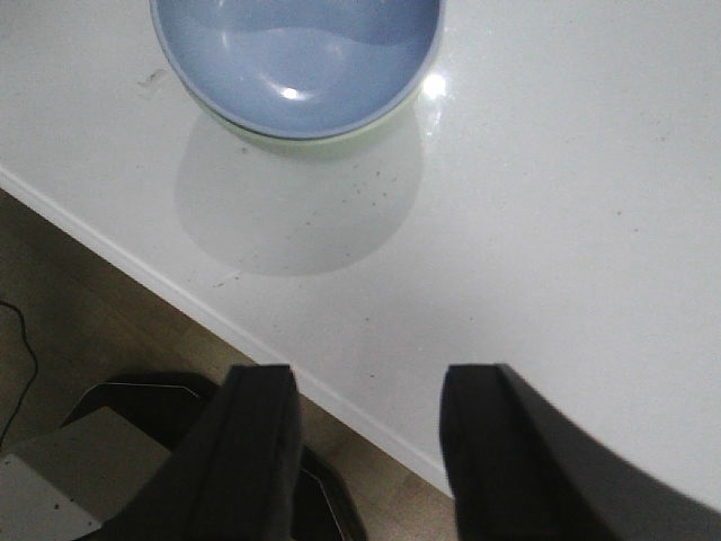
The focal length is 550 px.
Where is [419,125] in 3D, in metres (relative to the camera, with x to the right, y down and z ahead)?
(0.036, -0.076, 0.321)

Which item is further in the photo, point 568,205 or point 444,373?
point 568,205

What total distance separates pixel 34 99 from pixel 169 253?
0.132m

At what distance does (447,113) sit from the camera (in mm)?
322

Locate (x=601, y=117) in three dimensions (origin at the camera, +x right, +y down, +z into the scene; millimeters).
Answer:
(139, -79, 318)

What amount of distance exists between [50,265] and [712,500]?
1.079 m

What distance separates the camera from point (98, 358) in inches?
39.08

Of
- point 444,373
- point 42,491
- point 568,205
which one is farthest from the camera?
point 42,491

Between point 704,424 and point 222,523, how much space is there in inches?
10.85

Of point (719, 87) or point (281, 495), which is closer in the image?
point (281, 495)

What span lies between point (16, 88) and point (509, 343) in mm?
323

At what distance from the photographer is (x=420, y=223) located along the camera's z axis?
30.4 cm

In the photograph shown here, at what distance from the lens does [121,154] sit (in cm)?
32.2

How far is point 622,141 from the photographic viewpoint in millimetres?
313

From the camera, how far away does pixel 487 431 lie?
0.093 m

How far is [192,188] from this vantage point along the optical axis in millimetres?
315

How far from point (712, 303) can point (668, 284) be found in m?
0.023

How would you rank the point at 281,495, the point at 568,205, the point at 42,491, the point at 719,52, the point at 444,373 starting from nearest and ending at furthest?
the point at 281,495, the point at 444,373, the point at 568,205, the point at 719,52, the point at 42,491

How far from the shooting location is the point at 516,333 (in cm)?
28.6

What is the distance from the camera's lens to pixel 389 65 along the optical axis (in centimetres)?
30.1

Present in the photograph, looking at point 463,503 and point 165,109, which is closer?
point 463,503

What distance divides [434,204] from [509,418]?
0.220 m

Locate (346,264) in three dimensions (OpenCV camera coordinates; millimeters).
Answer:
(-6, 4, 299)
